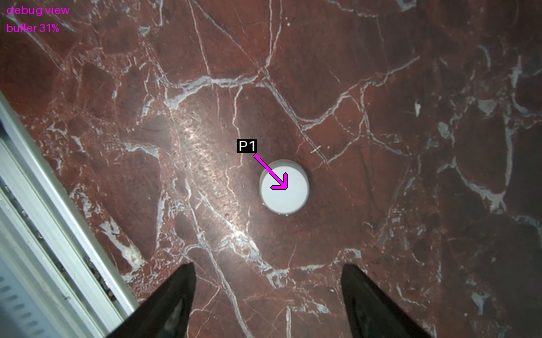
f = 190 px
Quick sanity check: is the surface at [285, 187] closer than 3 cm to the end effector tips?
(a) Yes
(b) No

(b) No

